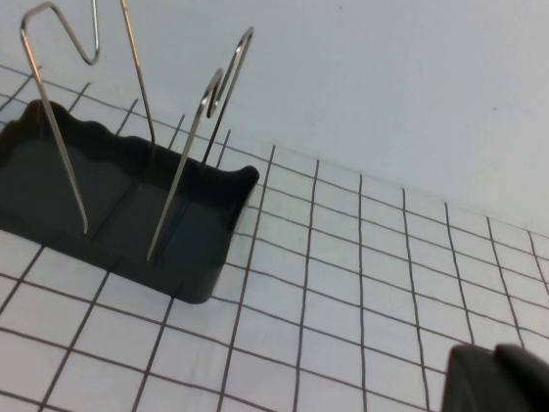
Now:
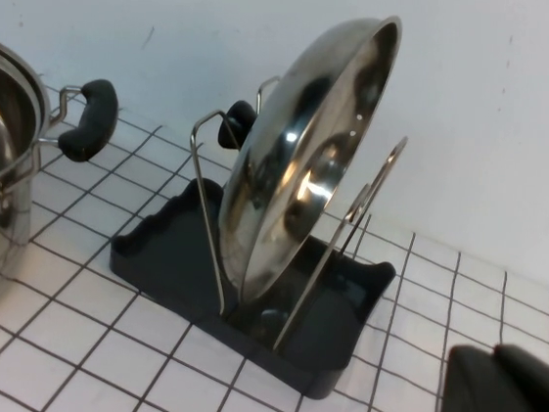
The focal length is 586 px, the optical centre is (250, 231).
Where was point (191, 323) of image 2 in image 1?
[42, 245]
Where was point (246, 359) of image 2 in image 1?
[109, 273]
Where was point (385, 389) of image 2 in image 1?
[254, 288]
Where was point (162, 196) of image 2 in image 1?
out of view
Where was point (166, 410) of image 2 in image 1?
[21, 333]
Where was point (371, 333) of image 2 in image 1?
[238, 239]
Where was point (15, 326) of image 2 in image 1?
out of view
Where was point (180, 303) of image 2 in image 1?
[27, 225]
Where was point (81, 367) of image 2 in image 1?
out of view
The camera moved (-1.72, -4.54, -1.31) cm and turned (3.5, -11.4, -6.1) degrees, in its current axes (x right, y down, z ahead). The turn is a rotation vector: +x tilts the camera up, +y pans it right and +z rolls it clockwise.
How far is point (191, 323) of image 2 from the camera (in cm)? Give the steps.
Same point in image 1: (42, 245)
Lens distortion: small
Corrected for the turn = (42, 245) rotated by (-3.5, 11.4, 6.1) degrees = (164, 264)
Disparity in y = 264 - 323 = -59 px
Pixels from centre = 264 - 231 = 33 px
Depth = (focal length * move down - pixels from centre * move ahead) / disparity = (586 * (-4.54) - 33 * (-1.31)) / (-59) = (-2660.44 - (-43.23)) / (-59) = -2617.21 / (-59) = 44.4 cm
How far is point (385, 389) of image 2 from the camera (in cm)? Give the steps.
Same point in image 1: (254, 288)
Lens distortion: small
Corrected for the turn = (254, 288) rotated by (-3.5, 11.4, 6.1) degrees = (364, 332)
Disparity in y = 332 - 389 = -57 px
Pixels from centre = 332 - 231 = 101 px
Depth = (focal length * move down - pixels from centre * move ahead) / disparity = (586 * (-4.54) - 101 * (-1.31)) / (-57) = (-2660.44 - (-132.31)) / (-57) = -2528.13 / (-57) = 44.4 cm
